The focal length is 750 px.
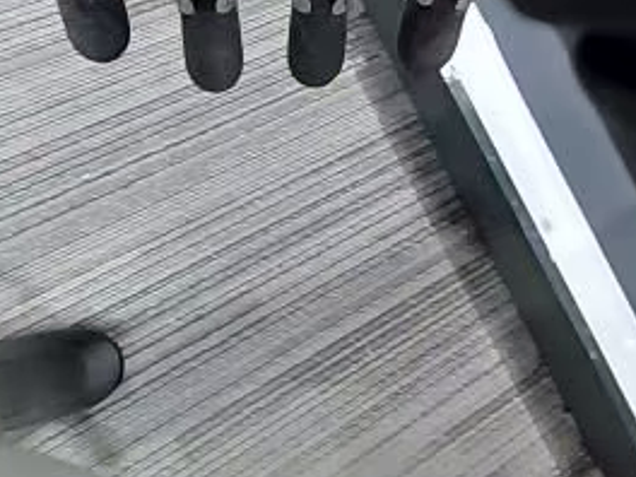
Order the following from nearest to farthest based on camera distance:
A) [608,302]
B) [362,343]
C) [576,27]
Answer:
[576,27] → [608,302] → [362,343]

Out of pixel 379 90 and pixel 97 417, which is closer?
pixel 97 417

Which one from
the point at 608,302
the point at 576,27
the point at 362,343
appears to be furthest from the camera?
the point at 362,343

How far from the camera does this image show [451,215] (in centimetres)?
63.7

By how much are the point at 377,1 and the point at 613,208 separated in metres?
0.251

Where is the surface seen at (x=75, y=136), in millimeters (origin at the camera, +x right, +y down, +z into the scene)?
(-178, -75, 538)

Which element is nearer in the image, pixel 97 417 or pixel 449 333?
pixel 97 417

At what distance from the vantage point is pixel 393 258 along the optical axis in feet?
2.016

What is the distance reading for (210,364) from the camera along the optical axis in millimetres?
554

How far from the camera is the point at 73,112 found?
539mm

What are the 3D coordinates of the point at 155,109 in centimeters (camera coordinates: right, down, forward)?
(-12.4, -9.9, 56.1)

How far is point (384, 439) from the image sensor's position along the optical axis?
0.591m

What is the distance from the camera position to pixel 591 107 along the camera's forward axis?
524mm

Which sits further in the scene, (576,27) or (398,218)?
(398,218)

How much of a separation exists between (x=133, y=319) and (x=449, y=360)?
0.251 m

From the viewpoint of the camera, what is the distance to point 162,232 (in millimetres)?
553

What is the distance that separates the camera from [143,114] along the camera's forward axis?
0.558m

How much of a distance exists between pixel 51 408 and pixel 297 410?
6.93 inches

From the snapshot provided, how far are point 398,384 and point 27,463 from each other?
0.428 metres

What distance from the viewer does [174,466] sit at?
1.759ft

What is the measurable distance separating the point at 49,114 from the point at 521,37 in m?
0.338

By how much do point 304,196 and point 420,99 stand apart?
13.1 cm

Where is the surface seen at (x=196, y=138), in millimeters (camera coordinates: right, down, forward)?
(-94, -77, 570)
